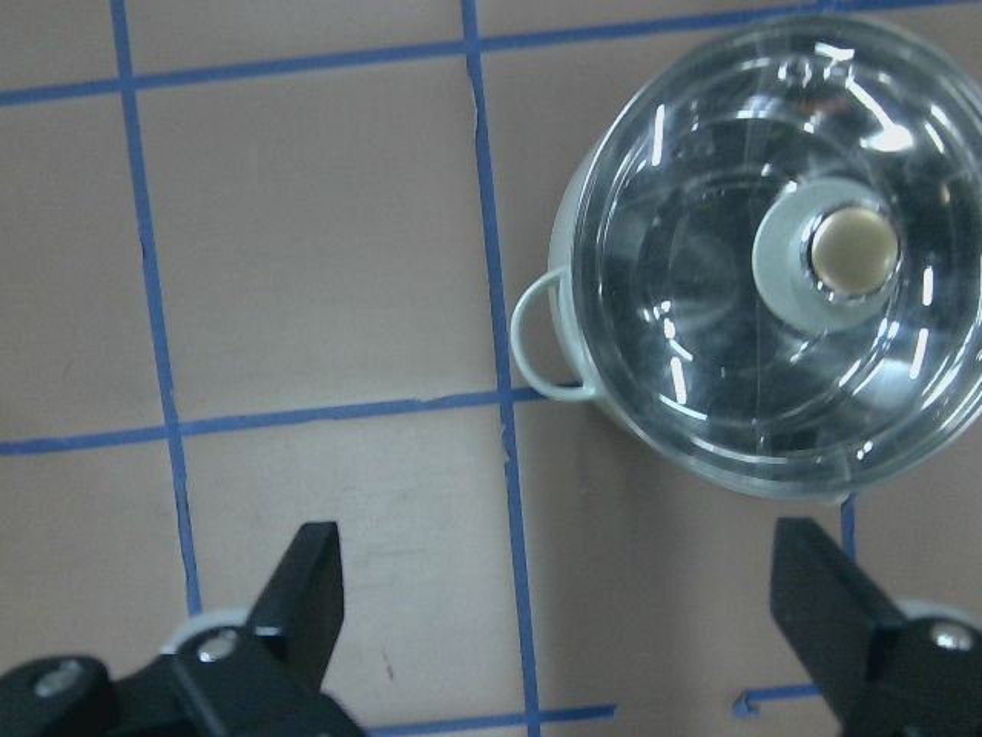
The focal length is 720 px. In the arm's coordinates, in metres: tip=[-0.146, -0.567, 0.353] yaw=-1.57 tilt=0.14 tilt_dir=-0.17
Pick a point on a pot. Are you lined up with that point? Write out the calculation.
Pot: at (761, 283)
Going straight down, the gripper lands at: (520, 385)
Gap right in the image ~ 0.110 m
Gap up in the image ~ 0.064 m
Image right, in the arm's axes = (cos(yaw), sin(yaw)) = (cos(-1.57), sin(-1.57)) = (0.001, -1.000)
Image up, in the arm's axes = (-sin(yaw), cos(yaw)) = (1.000, 0.001)
Move = gap right * image right + gap up * image up = 0.110 * (0.001, -1.000) + 0.064 * (1.000, 0.001) = (0.064, -0.110) m
New position = tip + move = (-0.146, -0.567) + (0.064, -0.110) = (-0.082, -0.677) m
Length of the move = sqrt(0.064**2 + (-0.110)**2) = 0.127 m
Lined up (within 0.02 m)? 0.127 >= 0.02, so no
